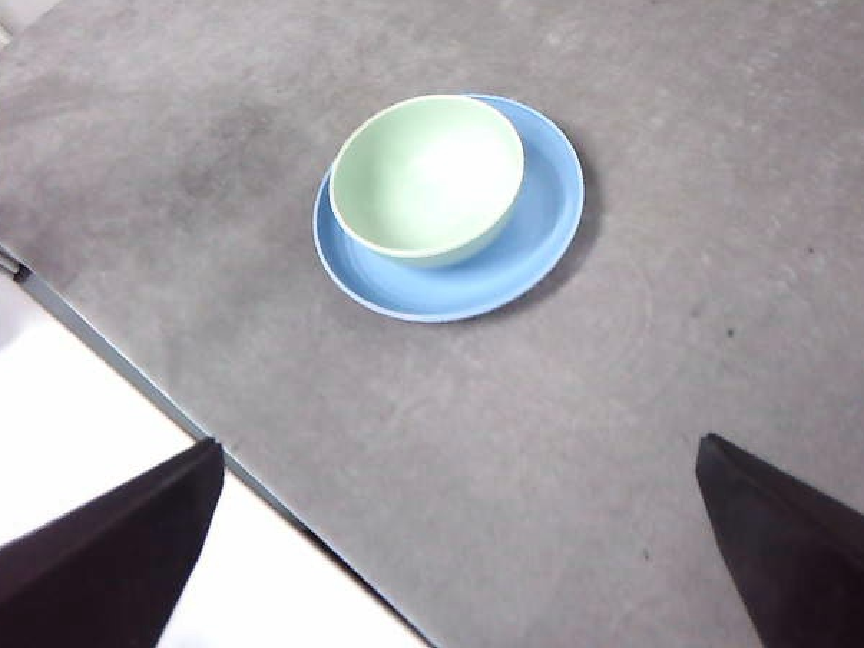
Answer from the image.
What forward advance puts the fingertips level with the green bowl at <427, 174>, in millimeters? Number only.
390
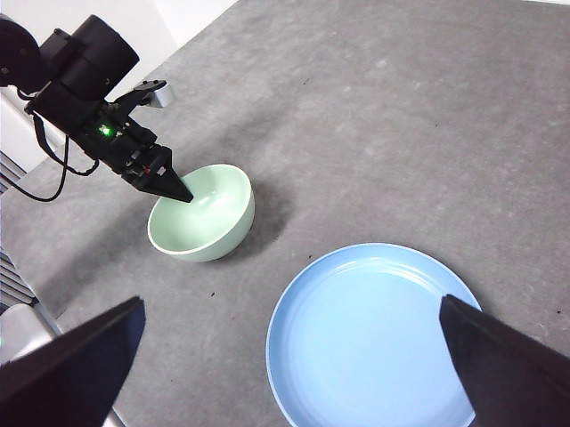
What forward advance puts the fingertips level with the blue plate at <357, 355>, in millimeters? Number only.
199
